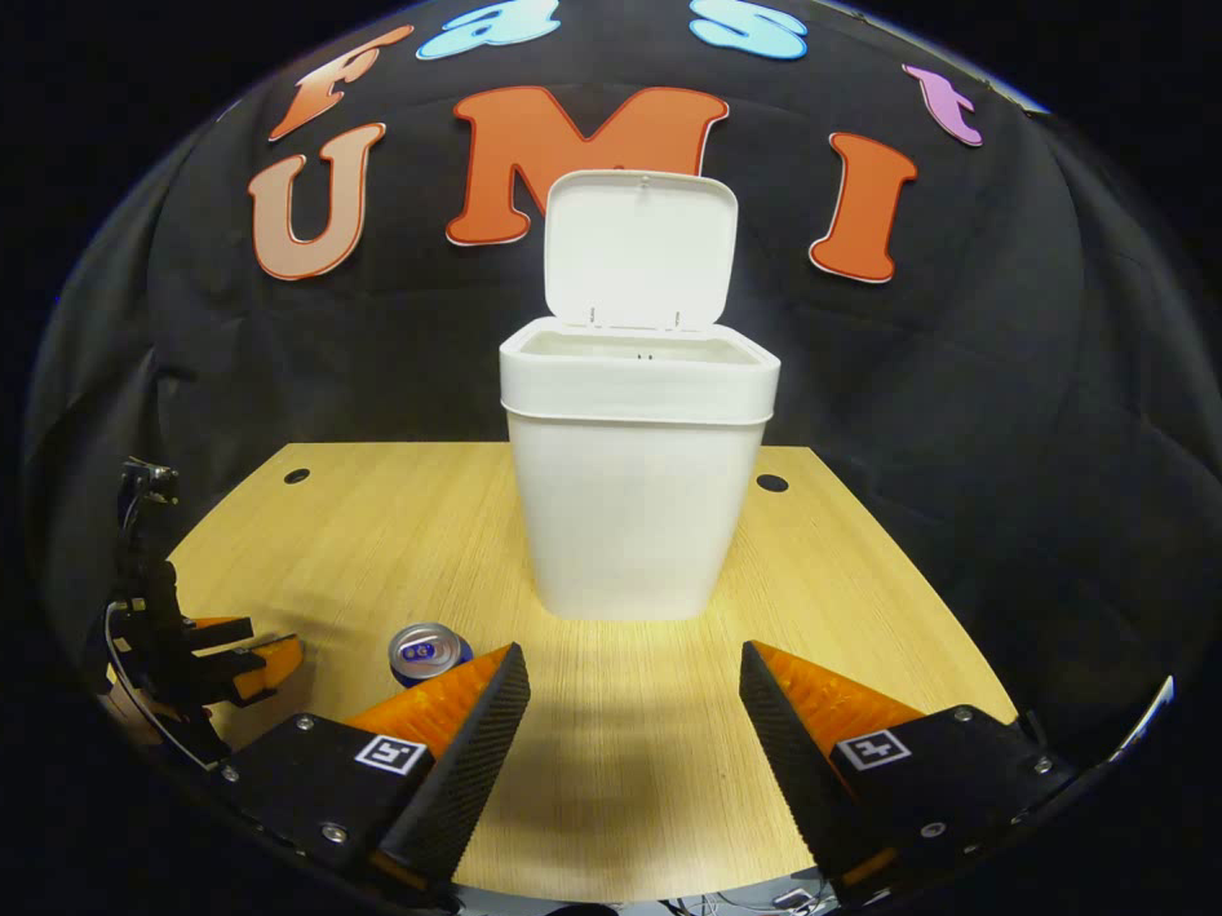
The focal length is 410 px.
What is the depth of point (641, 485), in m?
0.289
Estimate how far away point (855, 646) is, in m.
0.339
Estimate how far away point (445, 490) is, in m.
0.557
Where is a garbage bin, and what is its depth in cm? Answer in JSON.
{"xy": [634, 504], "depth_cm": 30.0}
